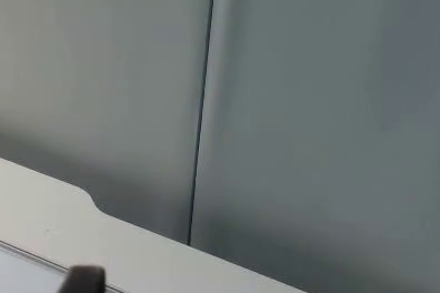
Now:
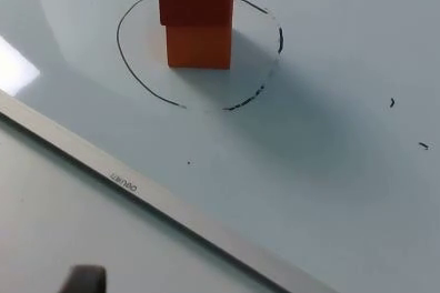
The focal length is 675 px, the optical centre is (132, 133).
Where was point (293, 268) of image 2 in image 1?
out of view
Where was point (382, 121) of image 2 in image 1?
out of view
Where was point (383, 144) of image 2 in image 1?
out of view
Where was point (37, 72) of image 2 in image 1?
out of view
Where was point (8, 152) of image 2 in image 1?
out of view
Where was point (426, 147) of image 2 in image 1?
out of view
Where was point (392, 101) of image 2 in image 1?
out of view
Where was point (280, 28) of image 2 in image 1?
out of view
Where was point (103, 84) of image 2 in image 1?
out of view
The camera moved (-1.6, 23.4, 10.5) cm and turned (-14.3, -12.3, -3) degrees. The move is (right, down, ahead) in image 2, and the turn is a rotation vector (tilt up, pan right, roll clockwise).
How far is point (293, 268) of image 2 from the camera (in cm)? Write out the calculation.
Same point in image 1: out of view, so can't triangulate
Depth: about 41.7 cm
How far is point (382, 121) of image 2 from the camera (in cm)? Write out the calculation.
Same point in image 1: out of view, so can't triangulate
Depth: about 48.4 cm
